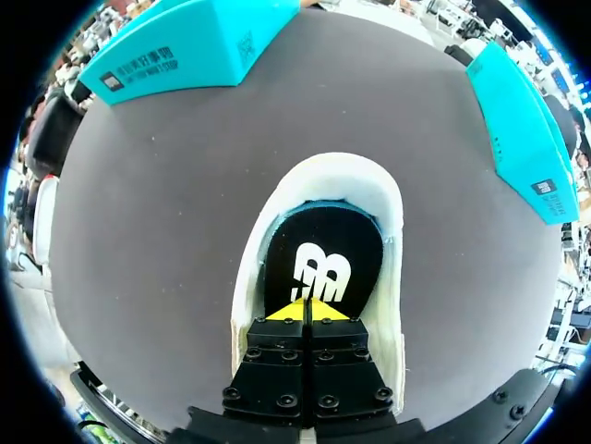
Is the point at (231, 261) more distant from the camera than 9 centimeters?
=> yes
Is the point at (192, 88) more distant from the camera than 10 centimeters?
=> yes
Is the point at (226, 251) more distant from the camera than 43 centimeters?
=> no
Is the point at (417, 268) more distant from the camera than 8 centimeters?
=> yes
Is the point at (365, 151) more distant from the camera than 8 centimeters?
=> yes
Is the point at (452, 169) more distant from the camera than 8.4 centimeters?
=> yes
